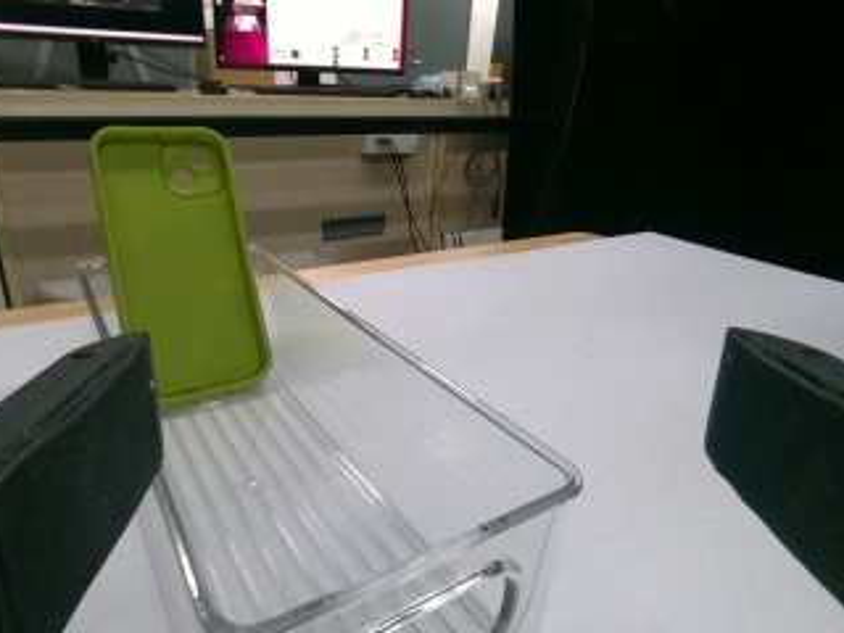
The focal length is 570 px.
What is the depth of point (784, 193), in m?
1.162
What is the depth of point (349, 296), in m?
0.482
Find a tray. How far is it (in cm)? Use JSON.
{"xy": [499, 468], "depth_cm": 17.6}
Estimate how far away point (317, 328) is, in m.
0.275
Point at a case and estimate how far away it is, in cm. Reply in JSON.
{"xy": [180, 265], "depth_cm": 32.1}
